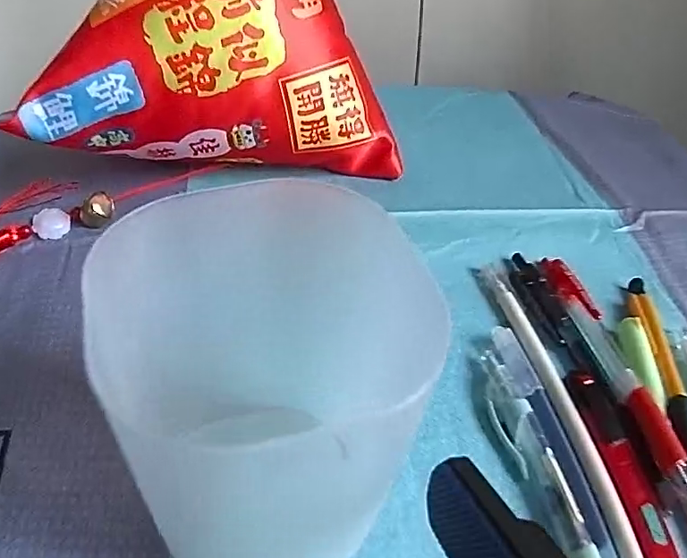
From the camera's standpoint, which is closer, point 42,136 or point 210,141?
point 42,136

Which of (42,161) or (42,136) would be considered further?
(42,161)

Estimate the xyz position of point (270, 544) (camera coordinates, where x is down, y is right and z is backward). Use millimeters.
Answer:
(59, -14, -112)

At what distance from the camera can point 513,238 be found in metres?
0.278

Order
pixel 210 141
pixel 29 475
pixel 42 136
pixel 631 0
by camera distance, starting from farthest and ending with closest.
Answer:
pixel 631 0 > pixel 210 141 > pixel 42 136 > pixel 29 475

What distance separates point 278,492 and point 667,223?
12.56 inches

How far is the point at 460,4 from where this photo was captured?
0.569 m

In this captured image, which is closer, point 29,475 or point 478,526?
point 478,526

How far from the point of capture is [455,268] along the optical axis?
25.8cm

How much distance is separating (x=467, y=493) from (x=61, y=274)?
0.210 m

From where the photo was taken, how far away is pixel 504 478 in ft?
0.591

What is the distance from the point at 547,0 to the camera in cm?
57.6

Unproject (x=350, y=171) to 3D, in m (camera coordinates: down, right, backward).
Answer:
(-0.060, 0.005, -0.305)

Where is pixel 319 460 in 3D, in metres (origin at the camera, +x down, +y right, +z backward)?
(0.030, -0.003, -0.088)

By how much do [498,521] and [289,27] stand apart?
0.760 feet

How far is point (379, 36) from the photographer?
0.584 m

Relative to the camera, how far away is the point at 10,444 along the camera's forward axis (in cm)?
16.4

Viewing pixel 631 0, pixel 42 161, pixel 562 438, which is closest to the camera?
pixel 562 438

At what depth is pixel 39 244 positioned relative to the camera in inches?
9.70

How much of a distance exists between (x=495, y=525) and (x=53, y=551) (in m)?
0.134

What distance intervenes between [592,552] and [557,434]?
0.049m

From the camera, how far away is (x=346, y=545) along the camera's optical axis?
0.453 feet

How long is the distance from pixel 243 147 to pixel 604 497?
23.2cm
